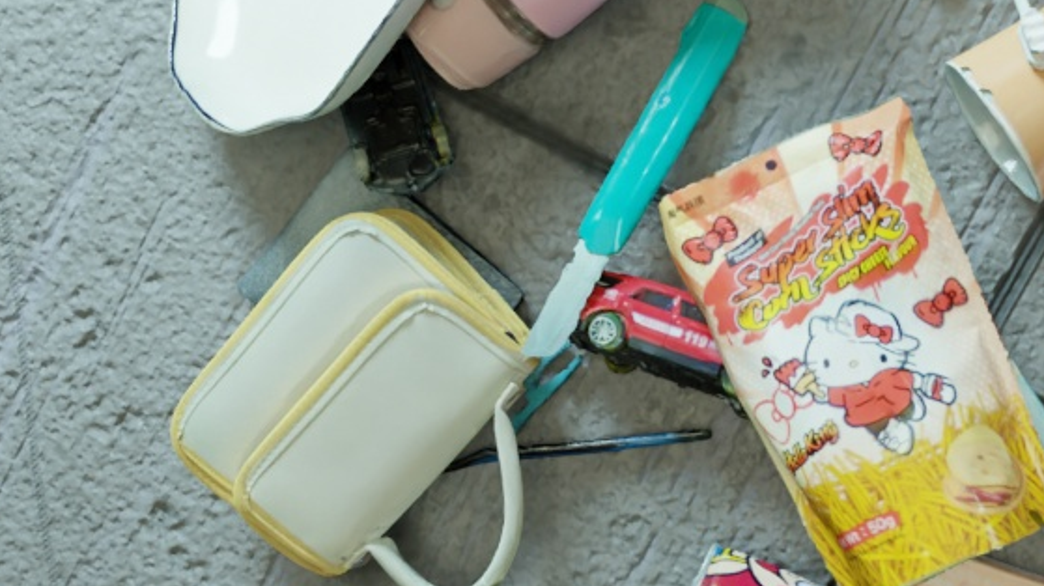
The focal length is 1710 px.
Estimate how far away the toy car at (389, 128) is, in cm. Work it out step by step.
Opposite edges: (388, 51), (431, 184)
True size: about 6.9 cm
Size in the image = sqrt((431 - 388)^2 + (184 - 51)^2) = 140 px
Distance from the camera = focal length * true size / size in the image = 1710 * 6.9 / 140 = 84.3 cm
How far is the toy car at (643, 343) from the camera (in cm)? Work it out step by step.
Opposite edges: (571, 335), (727, 381)
True size: about 7.9 cm
Size in the image = sqrt((727 - 571)^2 + (381 - 335)^2) = 163 px
Distance from the camera = focal length * true size / size in the image = 1710 * 7.9 / 163 = 82.9 cm
